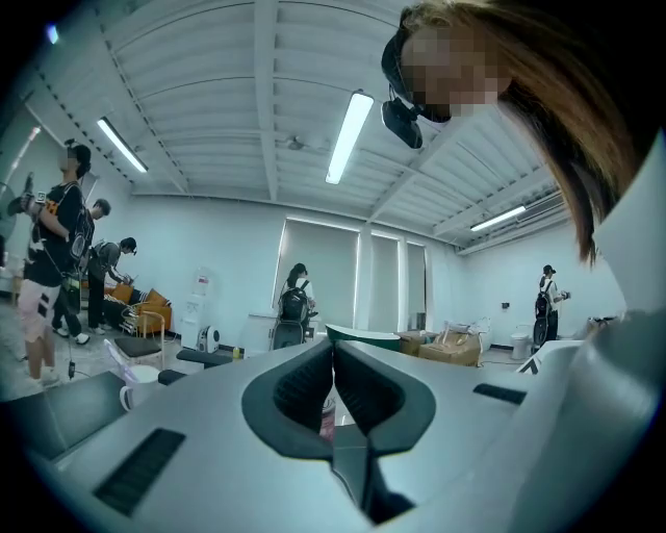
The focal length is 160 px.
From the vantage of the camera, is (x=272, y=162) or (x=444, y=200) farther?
(x=444, y=200)

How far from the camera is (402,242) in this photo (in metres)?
3.761

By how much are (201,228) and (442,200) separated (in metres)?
5.004

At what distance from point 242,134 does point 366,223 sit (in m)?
2.976

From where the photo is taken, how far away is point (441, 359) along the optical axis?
177.1 centimetres

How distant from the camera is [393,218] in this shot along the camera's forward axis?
3.479 m

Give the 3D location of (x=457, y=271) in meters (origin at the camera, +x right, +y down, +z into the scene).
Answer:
(3.796, 0.255, 4.058)

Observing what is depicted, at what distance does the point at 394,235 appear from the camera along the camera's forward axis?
3750 millimetres

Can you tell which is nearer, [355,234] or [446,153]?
[446,153]

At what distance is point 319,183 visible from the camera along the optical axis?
106.62 inches

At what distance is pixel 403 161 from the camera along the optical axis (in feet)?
6.580

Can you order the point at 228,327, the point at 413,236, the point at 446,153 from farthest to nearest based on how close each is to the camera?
1. the point at 413,236
2. the point at 228,327
3. the point at 446,153

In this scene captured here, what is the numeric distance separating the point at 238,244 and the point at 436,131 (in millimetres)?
3733

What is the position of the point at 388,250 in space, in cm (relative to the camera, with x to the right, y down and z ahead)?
(136.0, -30.7, 370.4)

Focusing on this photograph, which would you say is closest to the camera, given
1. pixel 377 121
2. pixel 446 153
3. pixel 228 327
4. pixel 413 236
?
pixel 377 121

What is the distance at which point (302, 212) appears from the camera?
3342 millimetres

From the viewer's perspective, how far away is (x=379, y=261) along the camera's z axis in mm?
3577

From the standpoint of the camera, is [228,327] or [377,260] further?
[377,260]

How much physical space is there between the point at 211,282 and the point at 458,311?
6.249 meters

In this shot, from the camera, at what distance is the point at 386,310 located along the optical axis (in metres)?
3.390

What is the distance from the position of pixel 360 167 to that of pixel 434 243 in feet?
10.386

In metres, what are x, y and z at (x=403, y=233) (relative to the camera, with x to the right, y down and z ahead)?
(1.815, -0.757, 3.822)

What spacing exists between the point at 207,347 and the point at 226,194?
293.9cm
